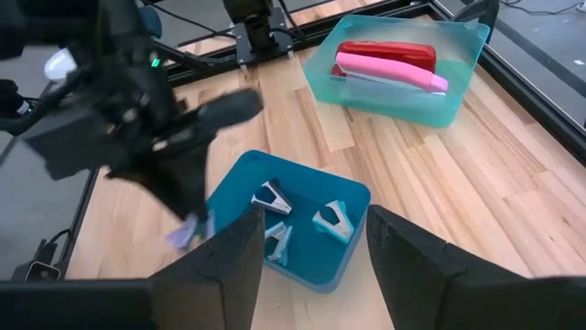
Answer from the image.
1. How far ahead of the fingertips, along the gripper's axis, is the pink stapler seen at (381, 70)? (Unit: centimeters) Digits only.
37.9
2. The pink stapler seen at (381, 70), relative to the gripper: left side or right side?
right
